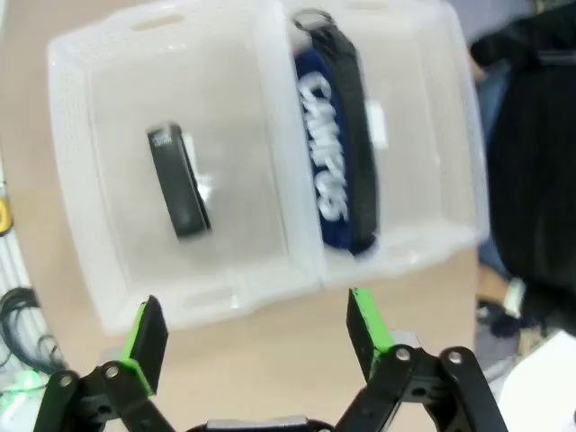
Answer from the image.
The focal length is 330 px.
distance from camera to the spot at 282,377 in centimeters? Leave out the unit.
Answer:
39.5
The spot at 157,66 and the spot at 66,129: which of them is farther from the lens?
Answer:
spot at 157,66
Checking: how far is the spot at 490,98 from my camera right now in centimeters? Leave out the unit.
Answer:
43.9
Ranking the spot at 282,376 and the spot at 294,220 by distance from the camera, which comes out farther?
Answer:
spot at 282,376
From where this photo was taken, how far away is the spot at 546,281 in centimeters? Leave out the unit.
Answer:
39.3
